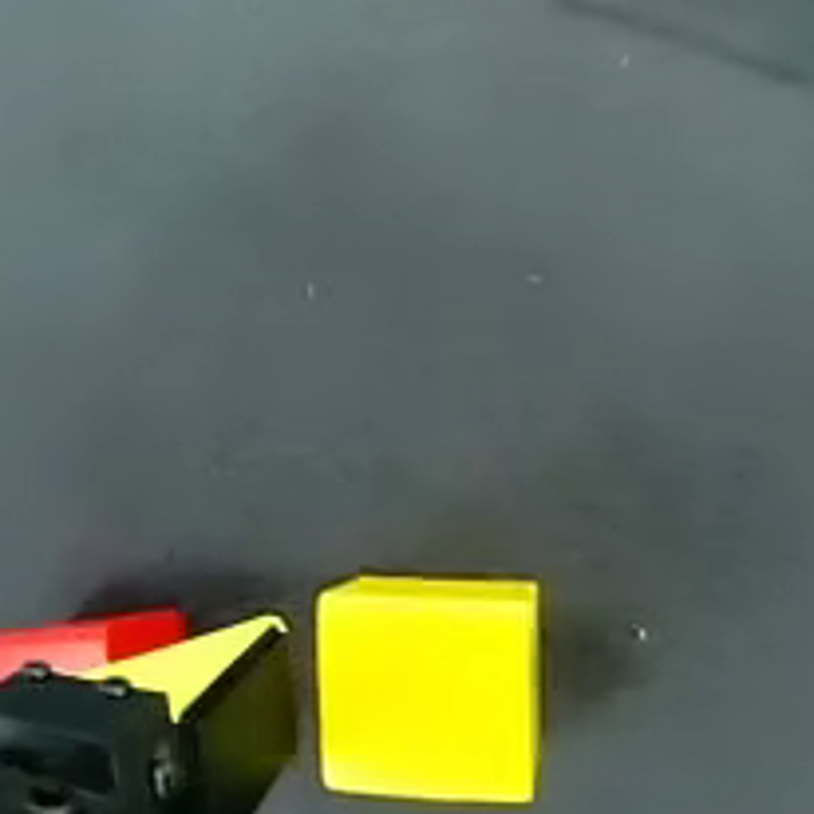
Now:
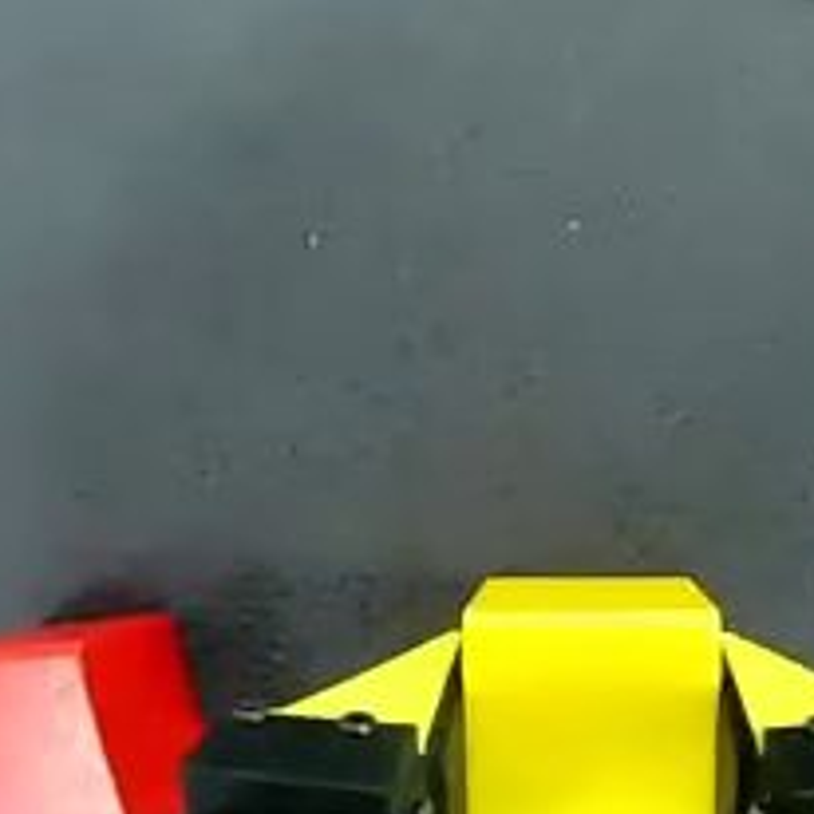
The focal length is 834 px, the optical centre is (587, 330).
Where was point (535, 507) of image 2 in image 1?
[497, 523]
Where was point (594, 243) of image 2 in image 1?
[552, 293]
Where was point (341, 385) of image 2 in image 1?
[331, 414]
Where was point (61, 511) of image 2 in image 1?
[83, 520]
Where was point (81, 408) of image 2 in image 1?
[103, 430]
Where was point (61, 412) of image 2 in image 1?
[85, 433]
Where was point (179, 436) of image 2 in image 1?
[190, 456]
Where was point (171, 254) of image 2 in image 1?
[185, 297]
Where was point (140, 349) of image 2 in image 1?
[156, 380]
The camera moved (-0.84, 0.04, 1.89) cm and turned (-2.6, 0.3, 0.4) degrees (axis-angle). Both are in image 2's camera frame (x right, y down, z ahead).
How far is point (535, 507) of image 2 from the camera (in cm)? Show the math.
Match in image 1: (497, 523)
Lens distortion: small
Corrected for the turn = (497, 523) rotated by (2.6, -0.3, -0.4) degrees = (495, 484)
Disparity in x = 495 - 535 = -40 px
Pixels from centre = 495 - 587 = -92 px
Depth = (focal length * move right - pixels from centre * move ahead) / disparity = (834 * (-0.84) - (-92) * 1.89) / (-40) = (-700.56 - (-173.88)) / (-40) = -526.68 / (-40) = 13.2 cm
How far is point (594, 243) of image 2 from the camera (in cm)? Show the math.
Match in image 1: (552, 293)
Lens distortion: small
Corrected for the turn = (552, 293) rotated by (2.6, -0.3, -0.4) degrees = (547, 255)
Disparity in x = 547 - 594 = -47 px
Pixels from centre = 547 - 587 = -40 px
Depth = (focal length * move right - pixels from centre * move ahead) / disparity = (834 * (-0.84) - (-40) * 1.89) / (-47) = (-700.56 - (-75.6)) / (-47) = -624.96 / (-47) = 13.3 cm
